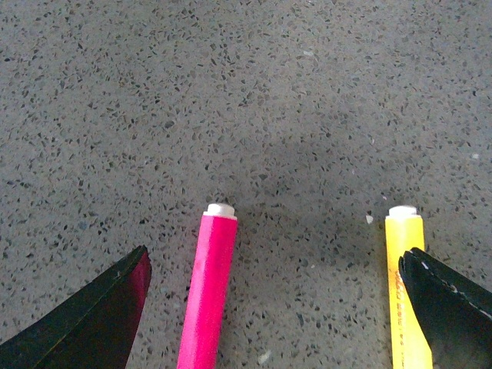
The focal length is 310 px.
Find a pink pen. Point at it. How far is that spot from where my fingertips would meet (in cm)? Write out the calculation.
Where the fingertips would meet: pixel (270, 257), depth ≈ 10.0 cm
Pink pen: pixel (219, 222), depth ≈ 12.8 cm
Forward = object depth - fingertip depth = 12.8 - 10.0 = 2.8 cm
Right of the fingertips ≈ -1.9 cm
Down from the fingertips ≈ -0.8 cm
Distance = √(forward² + right² + down²) = √(2.8² + (-1.9)² + (-0.8)²) = 3.5 cm
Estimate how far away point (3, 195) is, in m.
0.141
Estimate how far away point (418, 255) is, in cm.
9.2
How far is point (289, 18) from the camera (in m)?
0.160
